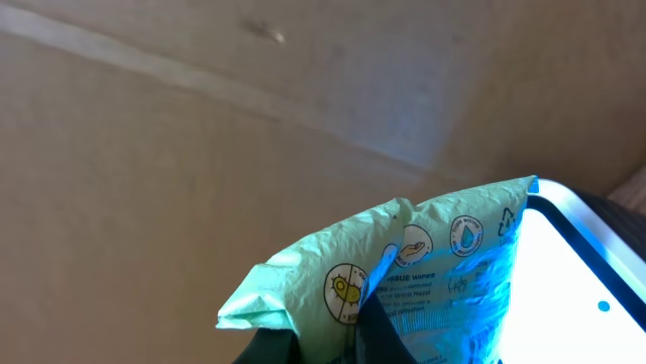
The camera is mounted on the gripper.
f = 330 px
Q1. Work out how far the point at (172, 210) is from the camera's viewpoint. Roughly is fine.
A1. 0.25 metres

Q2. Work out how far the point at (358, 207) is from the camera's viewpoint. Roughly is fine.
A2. 0.24 metres

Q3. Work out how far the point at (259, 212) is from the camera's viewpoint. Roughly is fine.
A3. 0.25 metres

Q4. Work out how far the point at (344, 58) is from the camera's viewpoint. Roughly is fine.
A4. 0.17 metres

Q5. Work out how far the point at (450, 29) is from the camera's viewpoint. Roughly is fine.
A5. 0.16 metres

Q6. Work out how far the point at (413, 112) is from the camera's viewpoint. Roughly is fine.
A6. 0.19 metres

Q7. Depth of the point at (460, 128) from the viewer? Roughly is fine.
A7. 0.19 metres

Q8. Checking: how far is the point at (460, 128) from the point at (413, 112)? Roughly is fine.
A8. 0.03 metres

